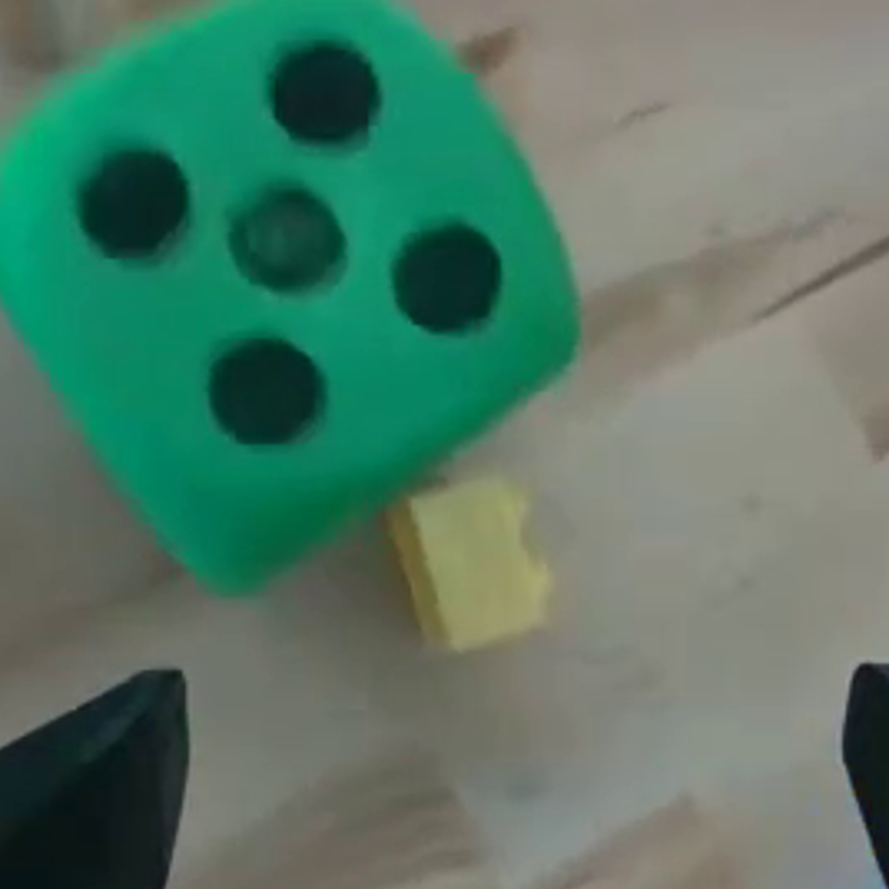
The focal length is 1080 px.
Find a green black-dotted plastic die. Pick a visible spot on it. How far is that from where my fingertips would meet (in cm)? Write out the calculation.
Where the fingertips would meet: at (530, 708), depth ≈ 11.0 cm
Green black-dotted plastic die: at (273, 273), depth ≈ 15.8 cm
Ahead = object depth - fingertip depth = 15.8 - 11.0 = 4.8 cm
Right of the fingertips ≈ -3.3 cm
Down from the fingertips ≈ -5.5 cm
Total distance = sqrt(ahead^2 + right^2 + down^2) = sqrt(4.8^2 + (-3.3)^2 + (-5.5)^2) = 8.0 cm
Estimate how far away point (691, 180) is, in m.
0.25
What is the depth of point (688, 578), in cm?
24.9
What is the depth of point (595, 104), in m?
0.25
